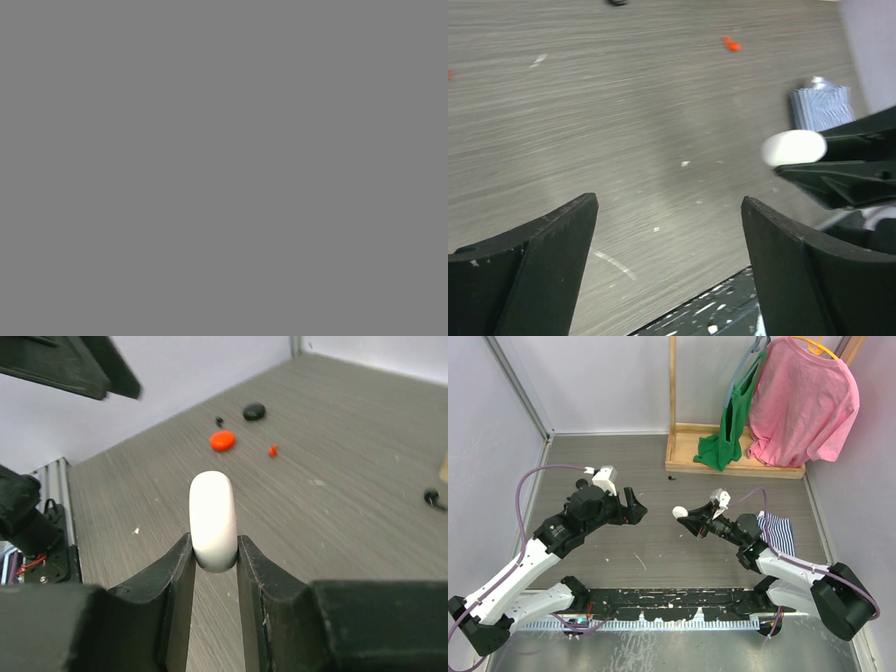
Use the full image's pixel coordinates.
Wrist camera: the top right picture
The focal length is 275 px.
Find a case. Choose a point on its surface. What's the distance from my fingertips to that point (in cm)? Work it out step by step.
Where the fingertips would meet: at (668, 200), depth ~ 14.9 cm
Case: at (793, 149), depth ~ 22.1 cm
Forward = object depth - fingertip depth = 22.1 - 14.9 = 7.2 cm
Right of the fingertips ~ 10.0 cm
Down from the fingertips ~ -3.3 cm
Straight-line distance = sqrt(forward**2 + right**2 + down**2) = sqrt(7.2**2 + 10.0**2 + (-3.3)**2) = 12.8 cm
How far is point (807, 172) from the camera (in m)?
0.234
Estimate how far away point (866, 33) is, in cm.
63.1
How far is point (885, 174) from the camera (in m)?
0.219
